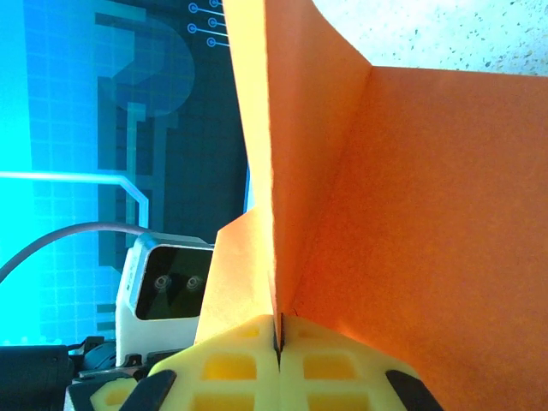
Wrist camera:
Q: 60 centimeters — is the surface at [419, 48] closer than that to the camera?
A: yes
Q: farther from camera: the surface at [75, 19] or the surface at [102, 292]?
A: the surface at [102, 292]
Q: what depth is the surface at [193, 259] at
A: ~18.3 centimeters
